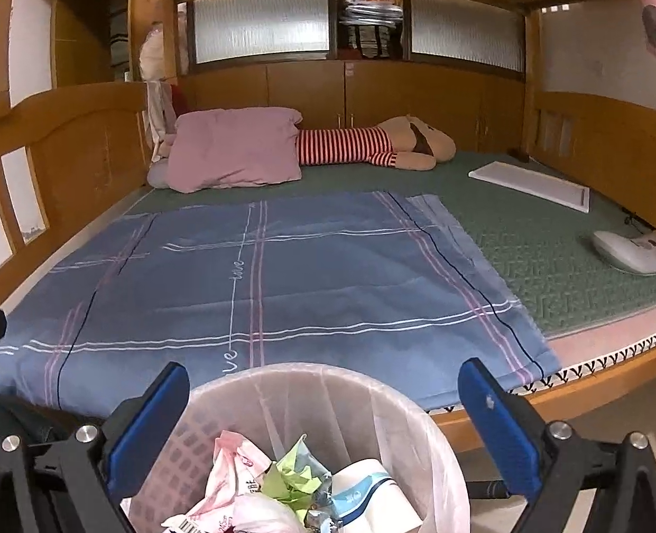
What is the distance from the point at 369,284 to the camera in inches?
21.51

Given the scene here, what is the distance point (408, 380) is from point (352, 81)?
60.18 inches

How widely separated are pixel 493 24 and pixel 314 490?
7.002 feet

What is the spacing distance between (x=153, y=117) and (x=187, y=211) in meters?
0.655

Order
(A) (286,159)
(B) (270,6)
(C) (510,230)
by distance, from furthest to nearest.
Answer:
(B) (270,6) > (A) (286,159) > (C) (510,230)

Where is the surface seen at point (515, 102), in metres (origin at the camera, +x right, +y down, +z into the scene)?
(1.089, -0.962, 1.491)

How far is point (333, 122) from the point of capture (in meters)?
1.558

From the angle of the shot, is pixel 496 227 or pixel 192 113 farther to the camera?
pixel 192 113

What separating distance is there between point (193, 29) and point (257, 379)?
6.028 ft

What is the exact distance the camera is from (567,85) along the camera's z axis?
44.88 inches

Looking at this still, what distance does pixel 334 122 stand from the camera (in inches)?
61.24

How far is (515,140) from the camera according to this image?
1606 millimetres

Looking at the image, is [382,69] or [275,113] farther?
[382,69]

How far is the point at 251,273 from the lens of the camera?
0.589m

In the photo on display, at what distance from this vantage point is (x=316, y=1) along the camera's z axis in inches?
50.70

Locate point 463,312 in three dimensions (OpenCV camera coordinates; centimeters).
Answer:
(20.9, 7.1, 46.9)

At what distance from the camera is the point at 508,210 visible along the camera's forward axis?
859mm

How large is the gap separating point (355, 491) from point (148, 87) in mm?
1519

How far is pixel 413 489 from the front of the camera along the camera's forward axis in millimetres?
236

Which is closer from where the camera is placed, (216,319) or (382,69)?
(216,319)

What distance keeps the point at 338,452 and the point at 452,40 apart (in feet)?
6.241

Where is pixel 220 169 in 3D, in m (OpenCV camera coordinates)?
(-0.377, -0.340, 1.065)

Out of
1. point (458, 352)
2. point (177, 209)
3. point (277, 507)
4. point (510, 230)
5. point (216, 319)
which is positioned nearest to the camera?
point (277, 507)
